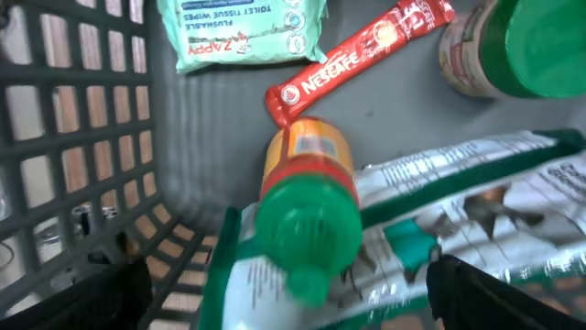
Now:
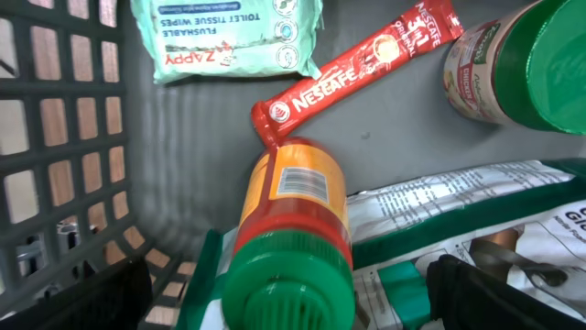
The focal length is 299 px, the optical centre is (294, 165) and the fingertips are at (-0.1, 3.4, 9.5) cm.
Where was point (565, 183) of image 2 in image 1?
[550, 148]
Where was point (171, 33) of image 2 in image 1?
[193, 26]
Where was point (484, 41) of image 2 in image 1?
[472, 21]
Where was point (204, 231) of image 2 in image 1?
[224, 208]
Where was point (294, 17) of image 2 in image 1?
[301, 8]
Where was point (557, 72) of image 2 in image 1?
[533, 44]
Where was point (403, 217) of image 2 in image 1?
[405, 184]
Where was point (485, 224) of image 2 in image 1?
[477, 183]
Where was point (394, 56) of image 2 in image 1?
[392, 40]
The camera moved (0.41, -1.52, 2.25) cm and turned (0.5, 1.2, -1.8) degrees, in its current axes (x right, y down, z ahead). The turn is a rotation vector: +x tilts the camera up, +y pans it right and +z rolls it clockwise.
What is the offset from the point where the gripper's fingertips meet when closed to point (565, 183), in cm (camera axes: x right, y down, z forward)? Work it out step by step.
Match in image 1: (550, 148)
Lens distortion: small
Without the rotation = (550, 148) rotated by (-0.5, -1.2, 1.8) degrees = (540, 159)
Disparity in x = 540 - 565 = -25 px
Pixels from centre = 540 - 294 = 246 px
Depth = (focal length · move right - pixels from centre · move ahead) / disparity = (299 · 0.41 - 246 · 2.25) / (-25) = (122.59 - 553.5) / (-25) = -430.91 / (-25) = 17.2 cm
Right of the camera ≈ 15.9 cm
Down from the camera ≈ 1.1 cm
Offset = (right, down, depth) - fingertips = (15.9, 1.1, 17.2) - (-0.1, 3.4, 9.5) = (16.0, -2.3, 7.7) cm
Between the fingers? no
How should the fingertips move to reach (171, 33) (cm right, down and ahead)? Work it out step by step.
Match in image 1: (193, 26)
Lens distortion: small
Without the rotation = (193, 26) rotated by (-0.5, -1.2, 1.8) degrees = (191, 25)
Disparity in x = 191 - 171 = 20 px
Pixels from centre = 191 - 294 = -103 px
Depth = (focal length · move right - pixels from centre · move ahead) / disparity = (299 · 0.41 - (-103) · 2.25) / 20 = (122.59 - (-231.75)) / 20 = 354.34 / 20 = 17.7 cm
Right of the camera ≈ -7.4 cm
Down from the camera ≈ -8.0 cm
Offset = (right, down, depth) - fingertips = (-7.4, -8.0, 17.7) - (-0.1, 3.4, 9.5) = (-7.3, -11.4, 8.2) cm
Between the fingers? no
